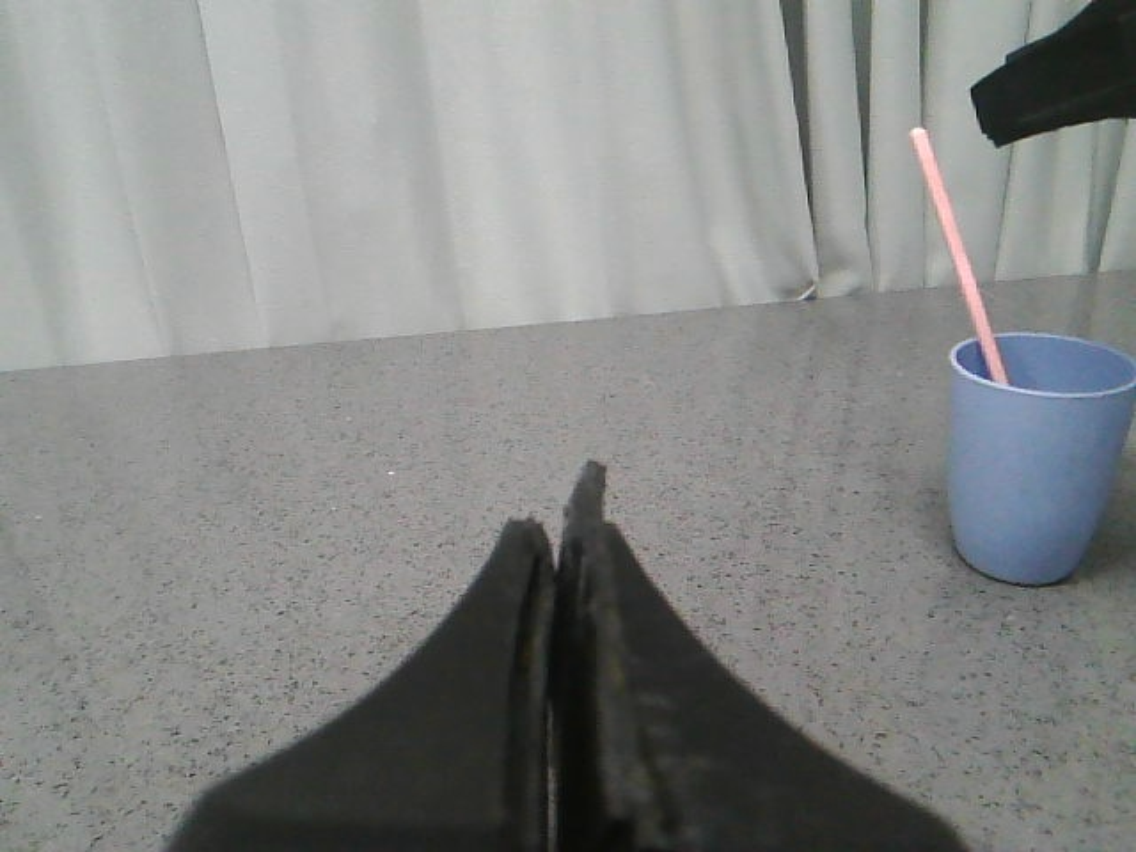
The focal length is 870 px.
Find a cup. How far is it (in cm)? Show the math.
Pixel: (1037, 462)
Edges: (1038, 585), (1043, 335)
Size in pixels = sqrt((1043 - 1038)^2 + (585 - 335)^2) = 250 px
Real size ≈ 12.0 cm
Distance from the camera = focal length * real size / size in pixels = 870 * 12.0 / 250 = 41.8 cm
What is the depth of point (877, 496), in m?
0.50
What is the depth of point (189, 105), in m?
0.73
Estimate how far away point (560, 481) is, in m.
0.55
